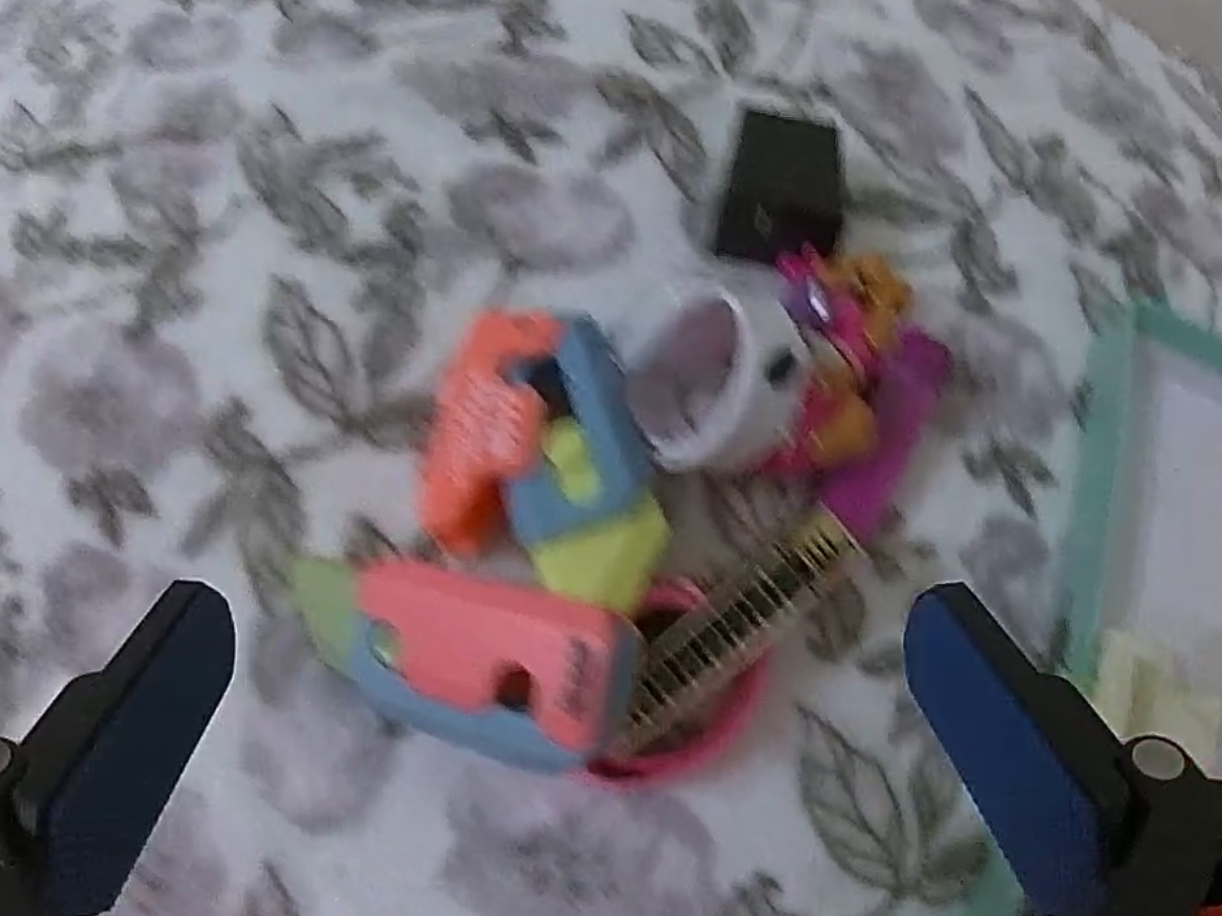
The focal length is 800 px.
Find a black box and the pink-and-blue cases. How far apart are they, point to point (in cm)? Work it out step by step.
Black box: at (778, 190), depth ≈ 24.7 cm
Pink-and-blue cases: at (496, 670), depth ≈ 17.0 cm
Offset across the image ≈ 15.0 cm
Depth offset = 24.7 - 17.0 = 7.7 cm
Total distance = sqrt(offset across the image^2 + depth offset^2) = sqrt(15.0^2 + 7.7^2) = 16.9 cm
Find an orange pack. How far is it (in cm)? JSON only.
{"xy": [483, 423], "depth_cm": 21.6}
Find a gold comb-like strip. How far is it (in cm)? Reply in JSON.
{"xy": [743, 631], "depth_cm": 18.0}
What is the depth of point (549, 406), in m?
0.219
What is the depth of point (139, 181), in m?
0.290
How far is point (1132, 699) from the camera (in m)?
0.168
